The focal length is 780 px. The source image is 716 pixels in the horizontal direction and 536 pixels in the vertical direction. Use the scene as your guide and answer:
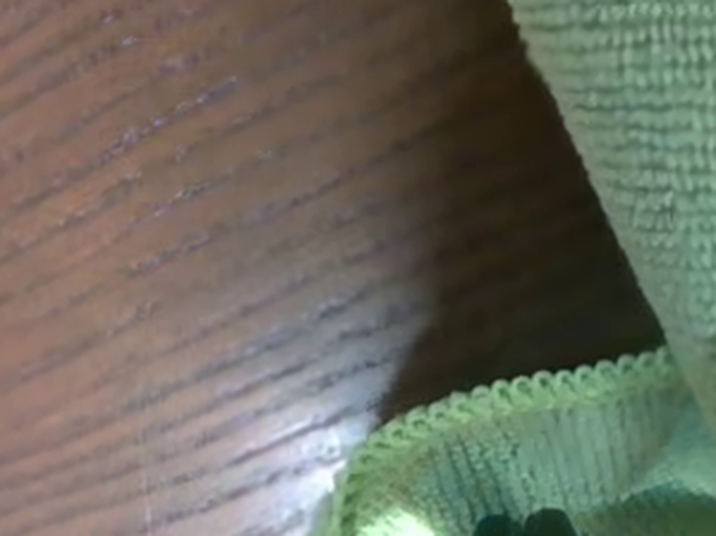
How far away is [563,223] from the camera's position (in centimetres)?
9.8

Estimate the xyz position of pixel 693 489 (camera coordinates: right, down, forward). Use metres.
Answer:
(0.044, 0.029, 0.096)

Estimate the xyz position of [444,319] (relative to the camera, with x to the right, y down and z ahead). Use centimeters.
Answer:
(1.2, 0.7, 10.5)

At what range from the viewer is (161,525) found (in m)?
0.125

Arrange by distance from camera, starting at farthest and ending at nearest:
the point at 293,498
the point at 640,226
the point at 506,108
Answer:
the point at 293,498
the point at 506,108
the point at 640,226

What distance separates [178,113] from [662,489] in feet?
0.267

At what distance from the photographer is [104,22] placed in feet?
0.360

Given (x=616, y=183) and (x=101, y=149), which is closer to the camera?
(x=616, y=183)

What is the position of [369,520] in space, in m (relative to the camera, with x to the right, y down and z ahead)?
(0.002, 0.034, 0.106)

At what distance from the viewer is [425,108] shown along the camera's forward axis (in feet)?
0.329

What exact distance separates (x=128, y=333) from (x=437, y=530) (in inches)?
2.05

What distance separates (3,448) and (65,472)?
1.0cm

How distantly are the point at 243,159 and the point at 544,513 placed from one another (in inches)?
2.36

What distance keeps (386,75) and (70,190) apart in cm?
4.7

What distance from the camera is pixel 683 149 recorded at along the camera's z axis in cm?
7.0

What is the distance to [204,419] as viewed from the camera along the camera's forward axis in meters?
0.119

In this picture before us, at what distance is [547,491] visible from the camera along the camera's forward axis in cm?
9.8

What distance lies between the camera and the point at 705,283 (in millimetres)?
71

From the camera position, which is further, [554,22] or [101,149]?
[101,149]

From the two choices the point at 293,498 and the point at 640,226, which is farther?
the point at 293,498

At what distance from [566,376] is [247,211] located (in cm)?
4.8

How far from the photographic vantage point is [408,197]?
0.339ft

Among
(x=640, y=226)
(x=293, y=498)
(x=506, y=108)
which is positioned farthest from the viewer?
(x=293, y=498)
